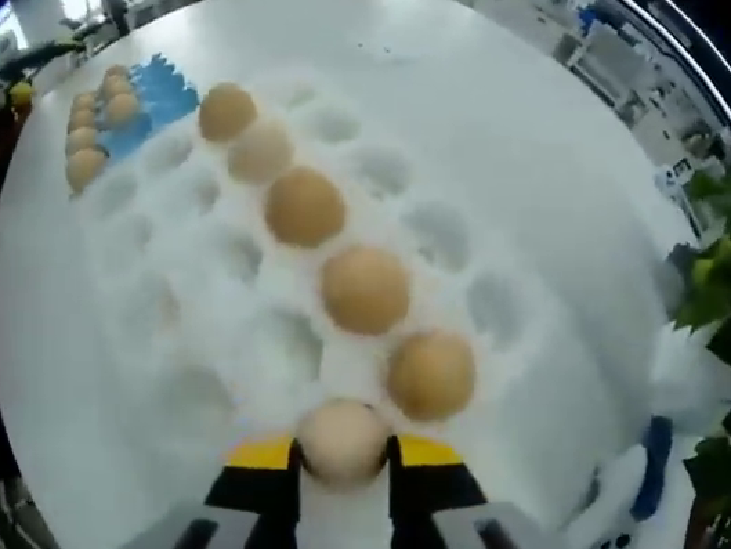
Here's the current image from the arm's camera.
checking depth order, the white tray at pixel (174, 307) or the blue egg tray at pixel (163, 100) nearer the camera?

The white tray is closer.

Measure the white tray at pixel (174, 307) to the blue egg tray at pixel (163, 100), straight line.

That's roughly 21.3 centimetres.

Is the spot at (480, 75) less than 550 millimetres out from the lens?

Yep

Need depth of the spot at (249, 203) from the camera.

About 14.6 centimetres.

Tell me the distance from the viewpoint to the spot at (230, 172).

The spot at (230, 172) sits about 15.2 centimetres away.

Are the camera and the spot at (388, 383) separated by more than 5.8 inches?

Nope

